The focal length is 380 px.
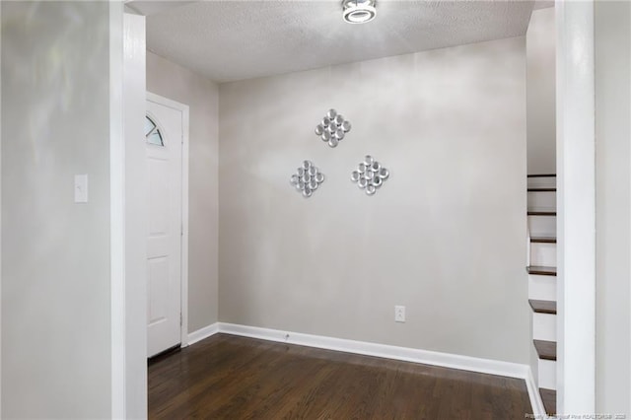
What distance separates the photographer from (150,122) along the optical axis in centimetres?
316

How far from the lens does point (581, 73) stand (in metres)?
1.03

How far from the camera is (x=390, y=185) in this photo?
10.5 feet

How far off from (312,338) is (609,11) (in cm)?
313

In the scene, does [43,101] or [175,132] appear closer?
[43,101]

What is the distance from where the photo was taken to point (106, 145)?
1610mm

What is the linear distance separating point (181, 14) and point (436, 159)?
6.97 feet

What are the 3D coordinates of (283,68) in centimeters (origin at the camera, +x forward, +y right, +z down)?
(346, -29, -130)

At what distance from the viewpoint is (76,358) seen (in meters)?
1.68

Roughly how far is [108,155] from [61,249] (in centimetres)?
51

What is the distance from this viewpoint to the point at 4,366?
71.9 inches

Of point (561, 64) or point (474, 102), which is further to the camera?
point (474, 102)

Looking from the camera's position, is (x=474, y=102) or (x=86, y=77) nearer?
(x=86, y=77)

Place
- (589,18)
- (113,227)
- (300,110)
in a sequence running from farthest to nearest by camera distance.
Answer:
(300,110)
(113,227)
(589,18)

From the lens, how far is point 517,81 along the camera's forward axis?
282 cm

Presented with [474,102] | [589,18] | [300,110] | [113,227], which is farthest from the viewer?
[300,110]

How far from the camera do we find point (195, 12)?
95.6 inches

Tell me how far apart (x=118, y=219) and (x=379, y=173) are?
2.17m

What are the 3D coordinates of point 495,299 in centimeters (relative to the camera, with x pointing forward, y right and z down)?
(290, 138, 69)

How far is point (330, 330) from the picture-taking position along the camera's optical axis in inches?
135

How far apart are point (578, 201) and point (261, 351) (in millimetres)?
2908

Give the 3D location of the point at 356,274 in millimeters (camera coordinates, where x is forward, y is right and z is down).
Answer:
(3328, 361, 570)

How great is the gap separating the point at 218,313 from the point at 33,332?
86.6 inches
